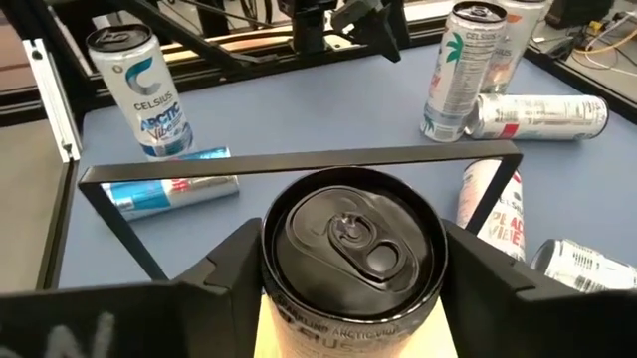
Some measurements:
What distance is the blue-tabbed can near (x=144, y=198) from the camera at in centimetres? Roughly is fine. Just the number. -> 31
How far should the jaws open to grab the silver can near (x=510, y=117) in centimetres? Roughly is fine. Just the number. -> 5
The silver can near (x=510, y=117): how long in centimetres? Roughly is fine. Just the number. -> 16
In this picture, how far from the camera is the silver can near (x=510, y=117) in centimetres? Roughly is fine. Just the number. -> 39
